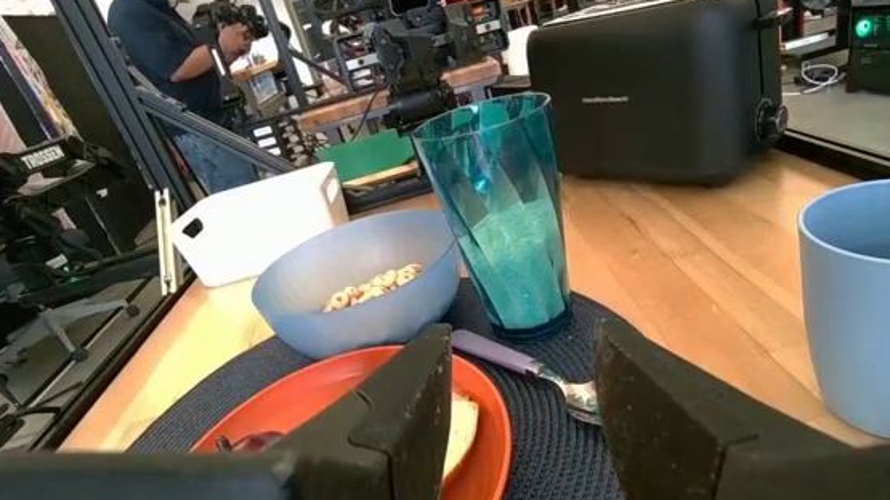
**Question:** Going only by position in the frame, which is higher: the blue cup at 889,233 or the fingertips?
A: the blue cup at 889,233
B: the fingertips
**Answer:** A

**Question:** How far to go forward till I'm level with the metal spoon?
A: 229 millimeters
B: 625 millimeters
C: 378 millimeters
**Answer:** A

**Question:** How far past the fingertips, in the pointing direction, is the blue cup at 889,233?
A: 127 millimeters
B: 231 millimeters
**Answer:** A

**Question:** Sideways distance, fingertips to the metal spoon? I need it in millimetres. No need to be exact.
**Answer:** left by 3 millimeters

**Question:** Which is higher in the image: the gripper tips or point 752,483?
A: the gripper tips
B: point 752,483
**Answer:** A

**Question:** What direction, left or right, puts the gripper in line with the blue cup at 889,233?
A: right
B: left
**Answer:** A

